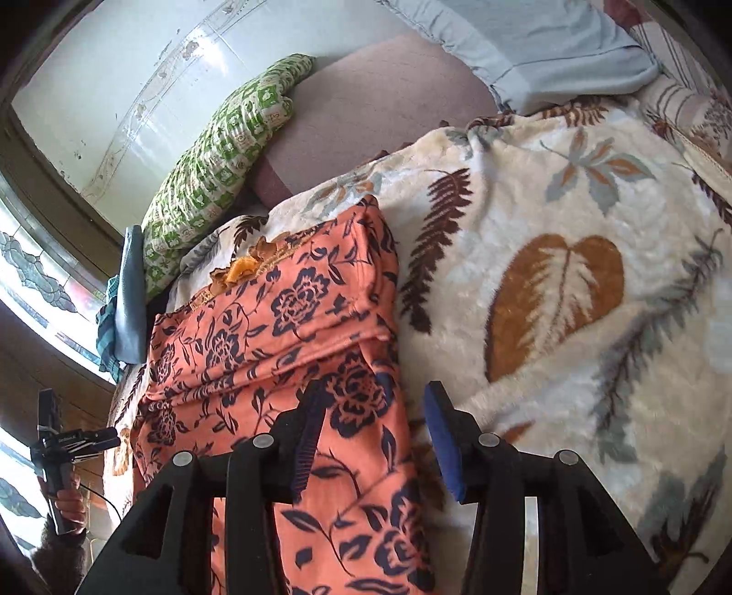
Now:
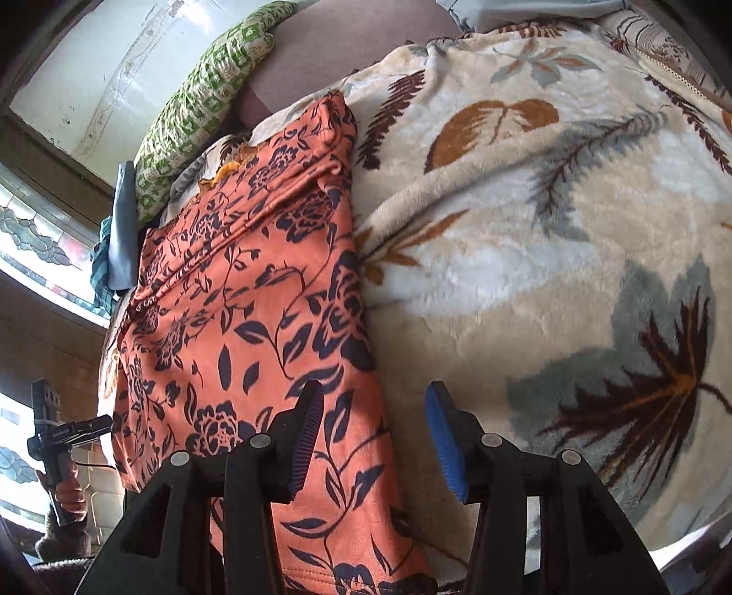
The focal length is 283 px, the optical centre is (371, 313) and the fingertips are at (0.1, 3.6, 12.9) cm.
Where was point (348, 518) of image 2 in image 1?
out of view
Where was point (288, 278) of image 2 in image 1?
[339, 477]
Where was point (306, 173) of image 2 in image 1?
[346, 334]
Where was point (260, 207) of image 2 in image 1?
[291, 359]
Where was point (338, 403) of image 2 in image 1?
out of view
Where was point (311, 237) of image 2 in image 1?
[361, 435]
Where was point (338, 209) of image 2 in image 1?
[393, 410]
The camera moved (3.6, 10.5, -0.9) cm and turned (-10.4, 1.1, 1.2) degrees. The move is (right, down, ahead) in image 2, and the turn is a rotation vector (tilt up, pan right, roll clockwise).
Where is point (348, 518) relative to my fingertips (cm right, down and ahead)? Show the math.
In image 1: out of view, so can't triangulate
Depth ≈ 11.1 cm
Right of the camera ≈ -1.1 cm
Down from the camera ≈ 10.1 cm
From the fingertips = (right, down, depth) - fingertips = (-1.1, 10.1, 11.1) - (0.1, 3.6, 12.9) = (-1.2, 6.5, -1.8) cm
Between the fingers? no
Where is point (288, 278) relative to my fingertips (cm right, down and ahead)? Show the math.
In image 1: (339, 477)
Lens distortion: too large to triangulate
Depth ≈ 19.4 cm
Right of the camera ≈ -5.9 cm
Down from the camera ≈ -2.5 cm
From the fingertips = (right, down, depth) - fingertips = (-5.9, -2.5, 19.4) - (0.1, 3.6, 12.9) = (-6.0, -6.1, 6.5) cm
Between the fingers? no
